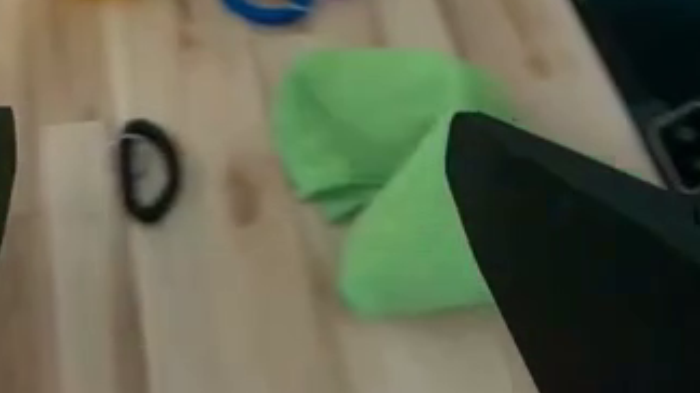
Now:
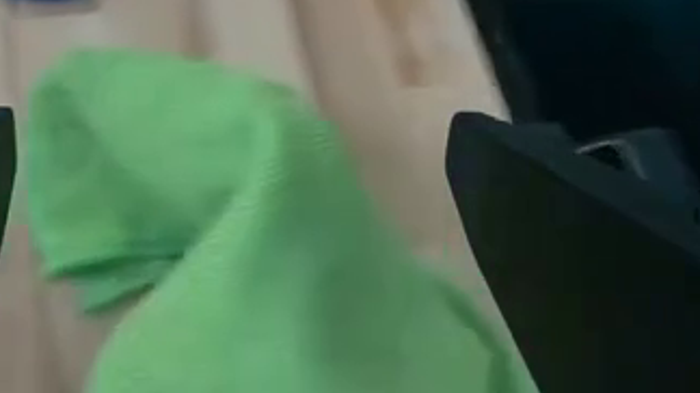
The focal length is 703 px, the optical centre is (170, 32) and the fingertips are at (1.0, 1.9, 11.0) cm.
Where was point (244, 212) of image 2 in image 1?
[429, 154]
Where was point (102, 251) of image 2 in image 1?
[336, 181]
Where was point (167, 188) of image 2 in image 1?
[379, 138]
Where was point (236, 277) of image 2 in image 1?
[422, 199]
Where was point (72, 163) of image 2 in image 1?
[311, 125]
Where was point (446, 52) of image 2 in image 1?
[566, 54]
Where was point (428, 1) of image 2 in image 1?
[549, 17]
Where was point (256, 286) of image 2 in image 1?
[437, 205]
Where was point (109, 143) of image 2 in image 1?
[337, 111]
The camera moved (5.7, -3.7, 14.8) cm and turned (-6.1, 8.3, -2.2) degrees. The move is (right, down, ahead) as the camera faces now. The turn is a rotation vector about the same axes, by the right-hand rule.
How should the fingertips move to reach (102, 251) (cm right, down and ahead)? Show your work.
In image 1: (336, 181)
Lens distortion: small
Corrected for the turn = (336, 181) rotated by (6.1, -8.3, 2.2) degrees = (225, 106)
Parallax in y = 106 - 251 = -145 px
Pixels from centre = 106 - 32 = 74 px
Depth = (focal length * move down - pixels from centre * move ahead) / parallax = (703 * (-3.7) - 74 * 14.8) / (-145) = (-2601.1 - 1095.2) / (-145) = -3696.3 / (-145) = 25.5 cm
Right of the camera = (x - centre x) * depth / focal length = (102 - 170) * 25.5 / 703 = -2.5 cm
Down from the camera = (y - centre y) * depth / focal length = (251 - 32) * 25.5 / 703 = 7.9 cm
Offset = (right, down, depth) - fingertips = (-2.5, 7.9, 25.5) - (1.0, 1.9, 11.0) = (-3.5, 6.0, 14.5) cm
Would closing now pinch that exact spot? no
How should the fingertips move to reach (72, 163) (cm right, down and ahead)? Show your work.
In image 1: (311, 125)
Lens distortion: small
Corrected for the turn = (311, 125) rotated by (6.1, -8.3, 2.2) degrees = (204, 52)
Parallax in x = 204 - 72 = 132 px
Pixels from centre = 204 - 170 = 34 px
Depth = (focal length * move right - pixels from centre * move ahead) / parallax = (703 * 5.7 - 34 * 14.8) / 132 = (4007.1 - 503.2) / 132 = 3503.9 / 132 = 26.5 cm
Right of the camera = (x - centre x) * depth / focal length = (72 - 170) * 26.5 / 703 = -3.7 cm
Down from the camera = (y - centre y) * depth / focal length = (163 - 32) * 26.5 / 703 = 4.9 cm
Offset = (right, down, depth) - fingertips = (-3.7, 4.9, 26.5) - (1.0, 1.9, 11.0) = (-4.7, 3.0, 15.5) cm
Would closing now pinch that exact spot? no
